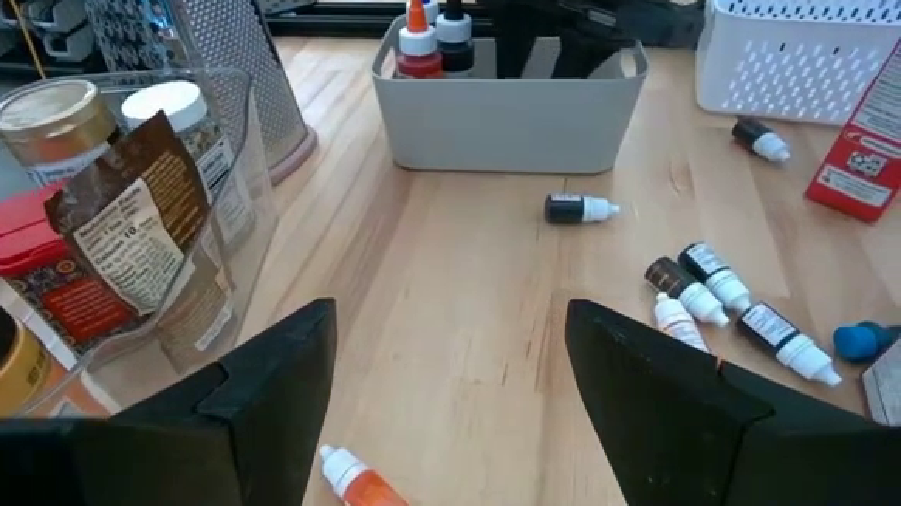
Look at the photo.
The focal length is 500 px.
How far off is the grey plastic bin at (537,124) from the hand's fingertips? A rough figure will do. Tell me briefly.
I estimate 25 cm.
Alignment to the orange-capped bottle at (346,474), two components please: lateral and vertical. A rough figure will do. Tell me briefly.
Approximately 4 cm to the left and 11 cm down.
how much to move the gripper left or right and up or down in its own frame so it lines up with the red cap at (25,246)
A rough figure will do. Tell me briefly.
It's 19 cm to the left and 3 cm down.
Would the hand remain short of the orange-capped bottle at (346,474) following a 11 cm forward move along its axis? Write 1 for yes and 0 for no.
0
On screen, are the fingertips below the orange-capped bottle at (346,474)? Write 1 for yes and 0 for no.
0.
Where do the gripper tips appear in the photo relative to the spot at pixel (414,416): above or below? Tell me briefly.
The gripper tips appear above the spot at pixel (414,416) in the photo.
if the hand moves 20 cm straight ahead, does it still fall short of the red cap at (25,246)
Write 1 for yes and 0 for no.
0
